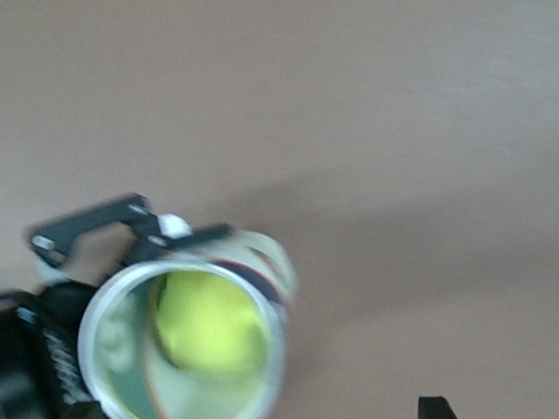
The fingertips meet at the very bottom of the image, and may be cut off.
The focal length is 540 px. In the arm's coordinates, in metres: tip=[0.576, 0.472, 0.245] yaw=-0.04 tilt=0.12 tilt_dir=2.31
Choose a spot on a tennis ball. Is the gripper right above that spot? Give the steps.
Tennis ball: pixel (209, 323)
Where the gripper would land: (280, 356)
Error right in the image ≈ -0.032 m
Error up in the image ≈ 0.011 m
Image right, in the arm's axes = (cos(yaw), sin(yaw)) = (cos(-0.04), sin(-0.04)) = (0.999, -0.040)
Image up, in the arm's axes = (-sin(yaw), cos(yaw)) = (0.040, 0.999)
Move = error right · image right + error up · image up = -0.032 · (0.999, -0.040) + 0.011 · (0.040, 0.999) = (-0.032, 0.012) m
New position = tip + move = (0.576, 0.472) + (-0.032, 0.012) = (0.544, 0.484) m
Distance to move = √((-0.032)² + 0.012²) = 0.034 m
Lined up (within 0.02 m)? 0.034 ≥ 0.02, so no
